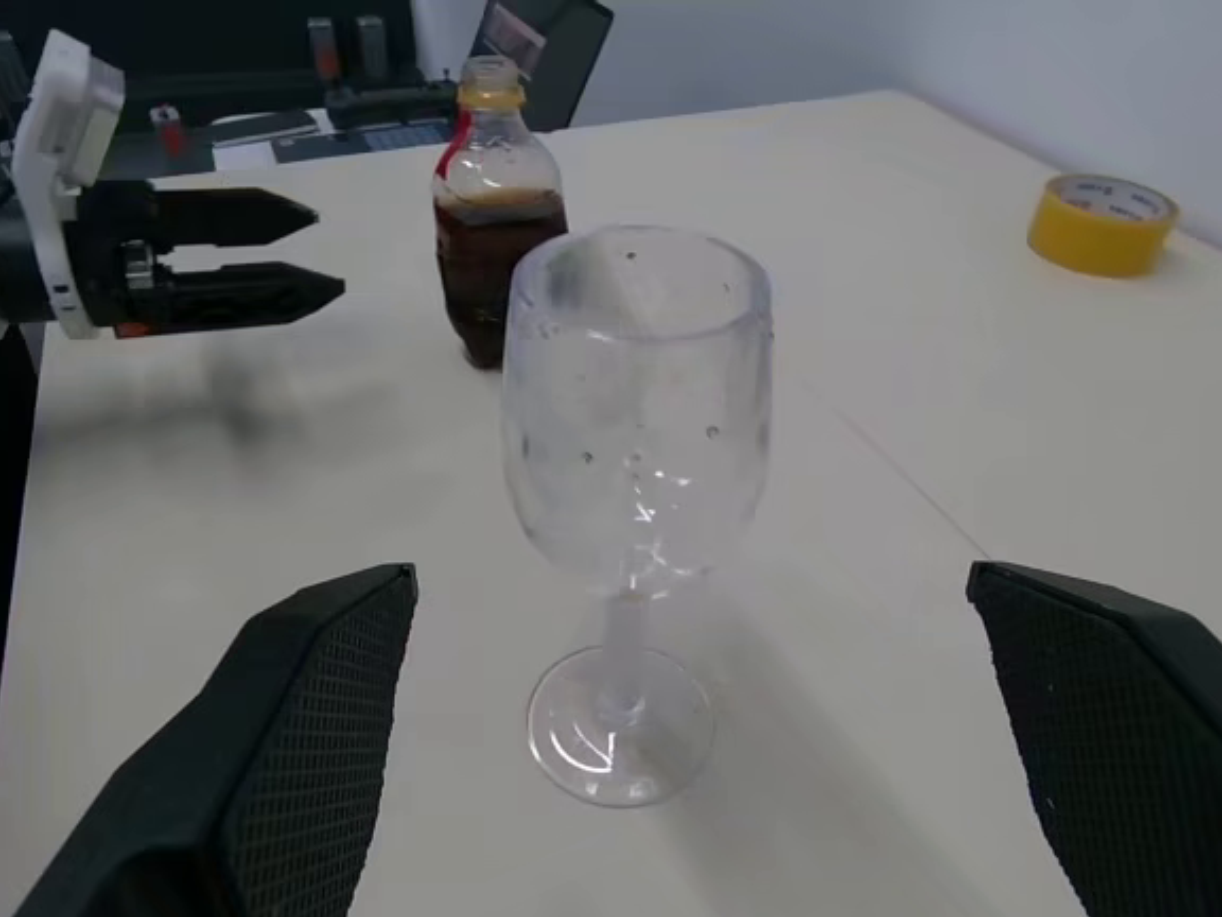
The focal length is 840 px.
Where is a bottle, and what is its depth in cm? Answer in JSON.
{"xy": [499, 181], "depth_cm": 40.7}
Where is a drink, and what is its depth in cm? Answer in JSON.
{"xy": [484, 234], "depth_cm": 41.3}
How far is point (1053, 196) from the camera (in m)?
0.576
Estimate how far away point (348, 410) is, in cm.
43.4
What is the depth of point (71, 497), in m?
0.379
